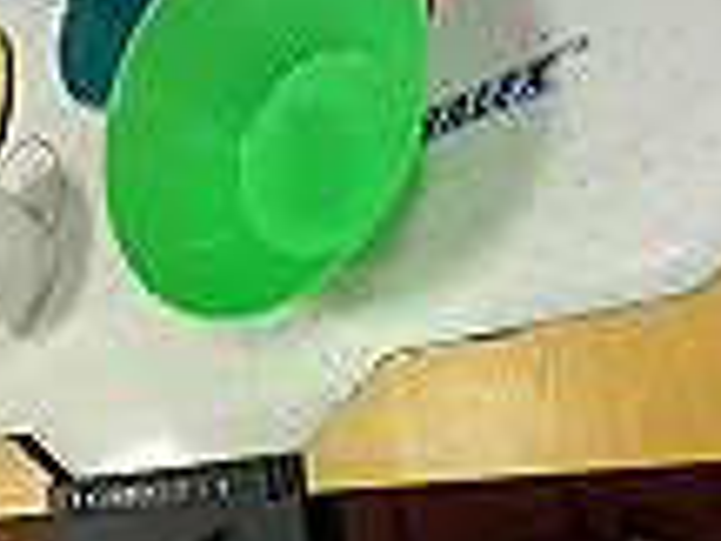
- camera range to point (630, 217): 0.259 m.
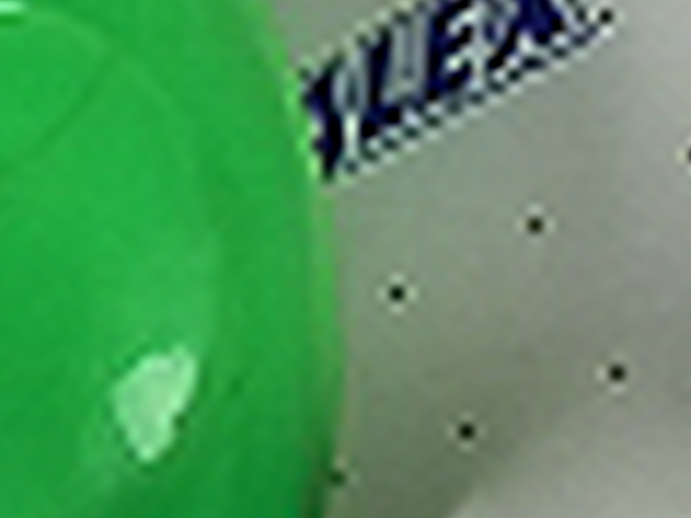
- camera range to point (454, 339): 0.187 m.
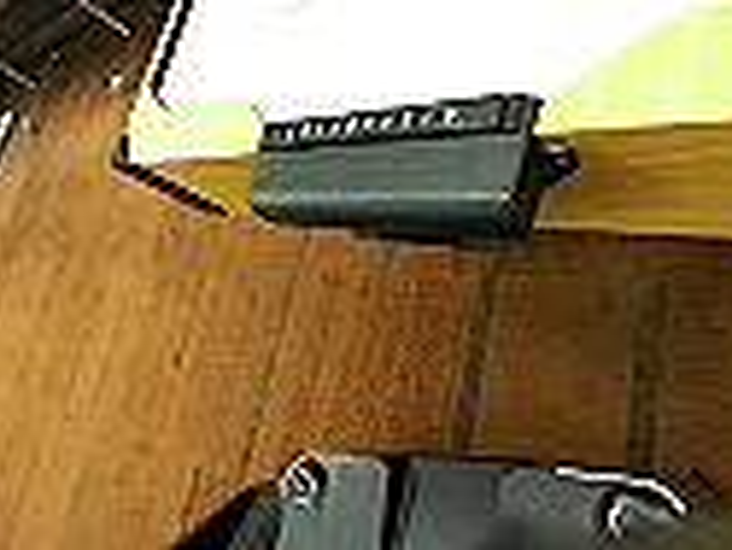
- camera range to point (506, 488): 0.731 m.
